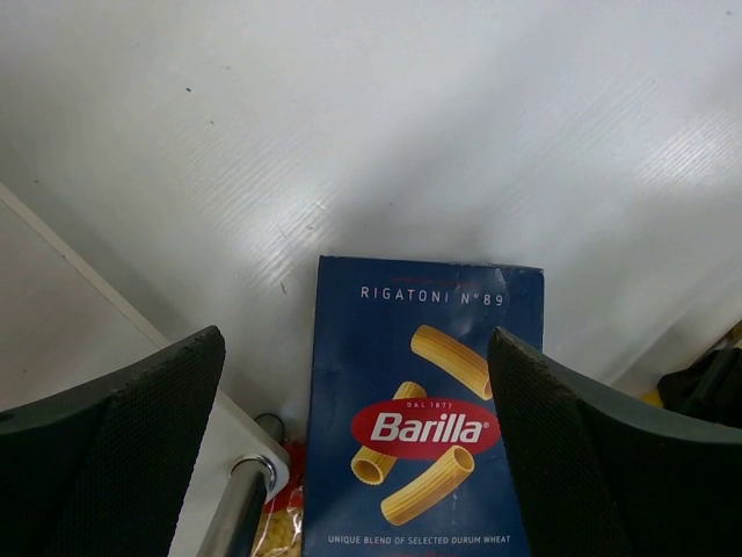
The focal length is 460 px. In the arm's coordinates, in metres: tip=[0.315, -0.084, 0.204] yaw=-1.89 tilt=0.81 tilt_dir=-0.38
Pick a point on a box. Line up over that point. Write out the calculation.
Box: pixel (408, 478)
Going straight down, the gripper lands at: (350, 296)
Offset right in the picture ~ 0.034 m
Offset up in the picture ~ -0.103 m
Picture right, in the arm's axes = (cos(yaw), sin(yaw)) = (cos(-1.89), sin(-1.89)) = (-0.314, -0.949)
Picture up, in the arm's axes = (-sin(yaw), cos(yaw)) = (0.949, -0.314)
Move = offset right * picture right + offset up * picture up = 0.034 * (-0.314, -0.949) + (-0.103) * (0.949, -0.314) = (-0.108, 0.000) m
Target = tip + move = (0.315, -0.084) + (-0.108, 0.000) = (0.207, -0.084) m
Distance to move = sqrt((-0.108)**2 + 0.000**2) = 0.108 m
Lined up to begin with (within 0.02 m)? 0.108 >= 0.02, so no
